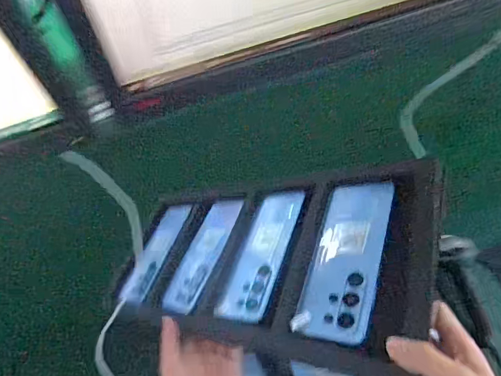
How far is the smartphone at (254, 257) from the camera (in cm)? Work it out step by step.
Edges: (289, 191), (235, 320)
True size across the line of sight ≈ 16.9 cm
Size in pixels = √((289 − 235)² + (320 − 191)²) = 140 px
Focal length ≈ 410 px
Distance from the camera = focal length × true size / size in pixels = 410 × 16.9 / 140 = 49.5 cm
